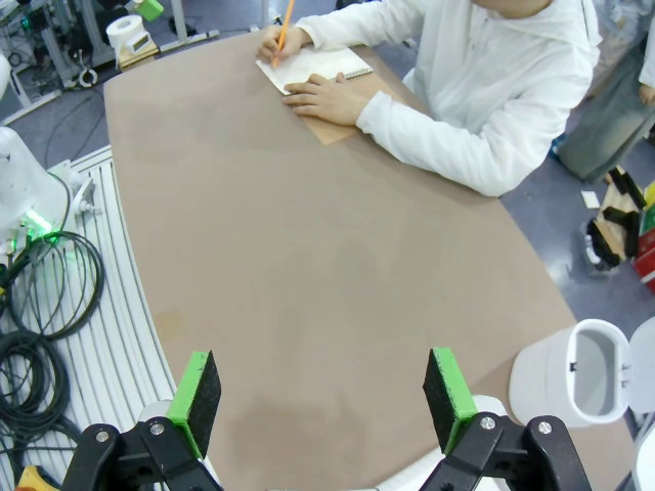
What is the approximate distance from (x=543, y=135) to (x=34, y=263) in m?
1.001

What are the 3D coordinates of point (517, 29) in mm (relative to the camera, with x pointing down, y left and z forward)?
(-376, -317, 481)

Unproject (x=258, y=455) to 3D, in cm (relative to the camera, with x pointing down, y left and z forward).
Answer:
(25.1, 8.5, 41.2)

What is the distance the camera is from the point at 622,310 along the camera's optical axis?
159.1 cm

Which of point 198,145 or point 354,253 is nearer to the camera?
point 354,253

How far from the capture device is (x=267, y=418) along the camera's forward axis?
0.433m

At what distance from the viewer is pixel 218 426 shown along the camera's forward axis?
42.2 centimetres

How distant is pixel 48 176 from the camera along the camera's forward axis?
0.619 m

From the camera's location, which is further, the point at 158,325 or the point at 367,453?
the point at 158,325

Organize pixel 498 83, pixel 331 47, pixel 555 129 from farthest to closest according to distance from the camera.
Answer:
pixel 331 47 → pixel 498 83 → pixel 555 129

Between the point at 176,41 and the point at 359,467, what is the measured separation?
8.542 feet

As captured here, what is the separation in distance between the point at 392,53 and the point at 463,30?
70.93 inches

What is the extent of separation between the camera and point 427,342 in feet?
1.625

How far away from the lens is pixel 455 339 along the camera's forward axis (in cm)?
50.0

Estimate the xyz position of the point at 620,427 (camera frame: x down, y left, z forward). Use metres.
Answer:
(0.303, -0.516, 0.452)

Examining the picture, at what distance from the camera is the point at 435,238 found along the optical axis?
566mm

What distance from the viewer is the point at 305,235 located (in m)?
0.546

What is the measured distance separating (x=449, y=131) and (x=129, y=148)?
0.560 m

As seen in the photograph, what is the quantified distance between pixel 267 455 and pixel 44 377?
464 millimetres

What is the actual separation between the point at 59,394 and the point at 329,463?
1.605 feet

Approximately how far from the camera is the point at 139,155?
0.583 meters

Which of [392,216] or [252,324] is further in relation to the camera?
[392,216]

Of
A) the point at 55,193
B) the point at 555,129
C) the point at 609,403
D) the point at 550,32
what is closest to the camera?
the point at 609,403
